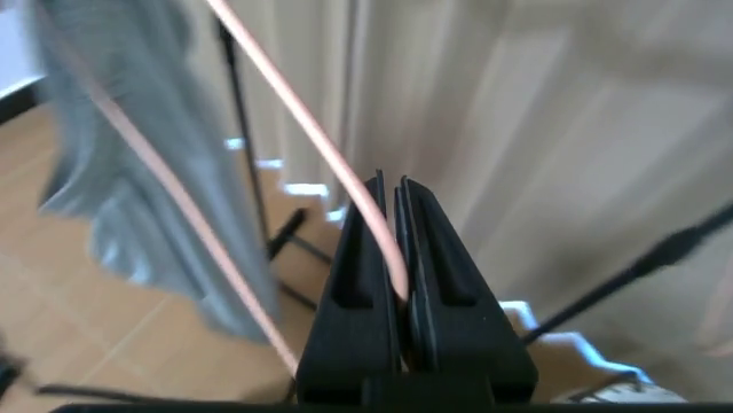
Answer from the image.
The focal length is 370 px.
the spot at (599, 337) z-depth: 44.3 inches.
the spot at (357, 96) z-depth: 33.7 inches.
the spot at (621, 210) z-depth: 29.9 inches.
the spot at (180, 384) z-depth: 37.8 inches.
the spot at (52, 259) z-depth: 43.1 inches.
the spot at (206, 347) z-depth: 40.1 inches.
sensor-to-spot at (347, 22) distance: 28.9 inches.
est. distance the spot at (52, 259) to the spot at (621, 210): 59.2 inches.
